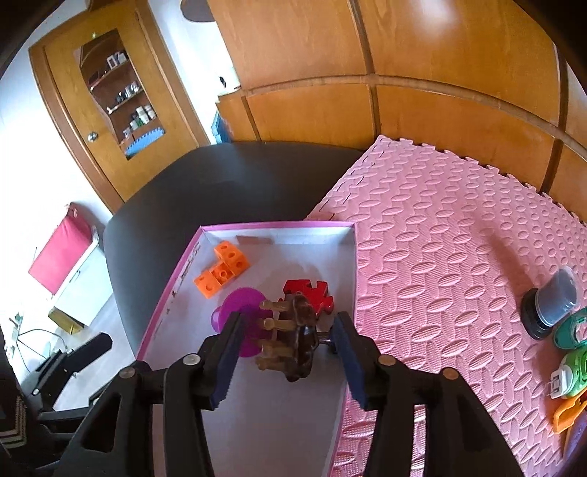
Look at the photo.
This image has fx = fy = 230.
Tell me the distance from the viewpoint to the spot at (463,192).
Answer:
Roughly 23.9 centimetres from the viewpoint.
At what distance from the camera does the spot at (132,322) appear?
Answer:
It's roughly 29.4 centimetres from the lens.
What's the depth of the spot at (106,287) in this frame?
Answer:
Roughly 116.7 centimetres.
